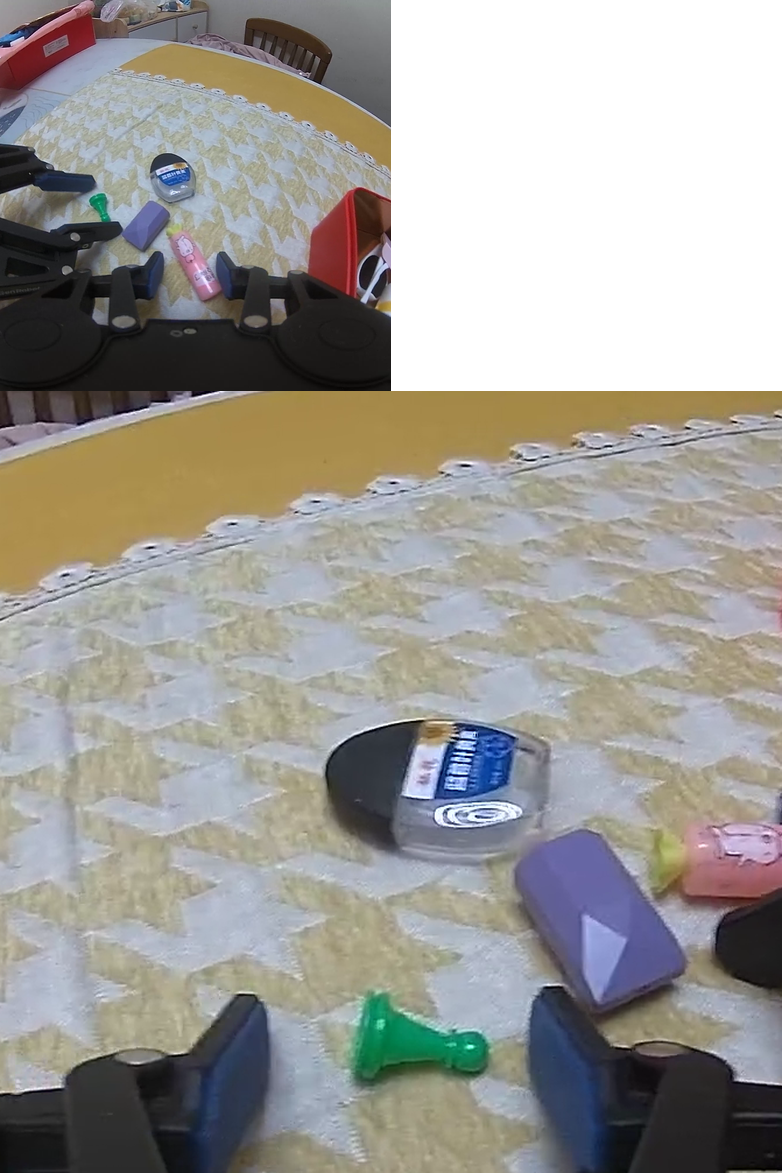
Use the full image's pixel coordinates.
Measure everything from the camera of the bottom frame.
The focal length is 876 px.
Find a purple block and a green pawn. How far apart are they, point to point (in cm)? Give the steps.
Purple block: at (596, 936), depth ≈ 16.8 cm
Green pawn: at (413, 1048), depth ≈ 15.9 cm
Gap in the image plane ≈ 4.1 cm
Depth gap = 16.8 − 15.9 = 0.9 cm
Straight-line distance = √(gap in the image plane² + depth gap²) = √(4.1² + 0.9²) = 4.2 cm
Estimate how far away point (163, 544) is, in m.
0.326
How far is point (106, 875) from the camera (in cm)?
20.4
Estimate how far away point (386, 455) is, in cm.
37.9
